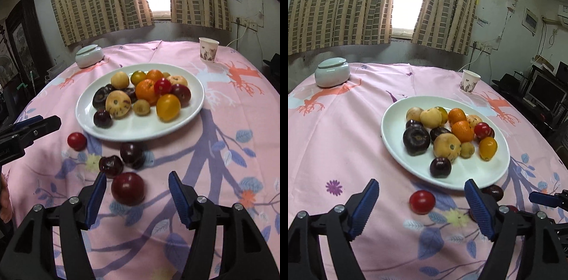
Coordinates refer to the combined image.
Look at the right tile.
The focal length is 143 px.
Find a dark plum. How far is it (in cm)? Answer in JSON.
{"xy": [440, 167], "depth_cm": 19.6}
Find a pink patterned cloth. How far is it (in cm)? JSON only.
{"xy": [328, 140], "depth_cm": 22.5}
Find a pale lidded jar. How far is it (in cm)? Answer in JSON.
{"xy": [332, 71], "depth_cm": 35.7}
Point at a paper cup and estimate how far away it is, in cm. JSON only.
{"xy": [470, 82], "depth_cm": 47.0}
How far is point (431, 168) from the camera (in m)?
0.20
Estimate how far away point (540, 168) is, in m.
0.27
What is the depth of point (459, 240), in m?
0.15
